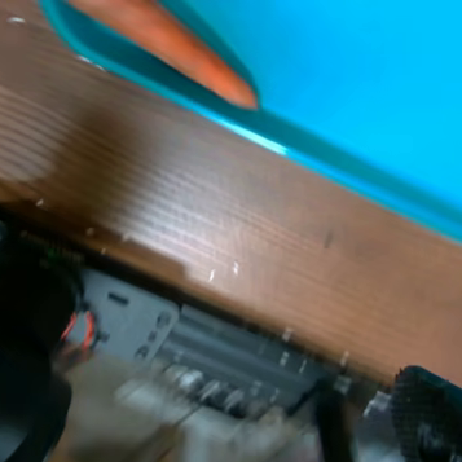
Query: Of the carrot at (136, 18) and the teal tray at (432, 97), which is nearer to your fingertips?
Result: The carrot.
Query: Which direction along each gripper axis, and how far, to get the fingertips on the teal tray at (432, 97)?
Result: 5.3 inches right, 1.5 inches up, 6.8 inches forward.
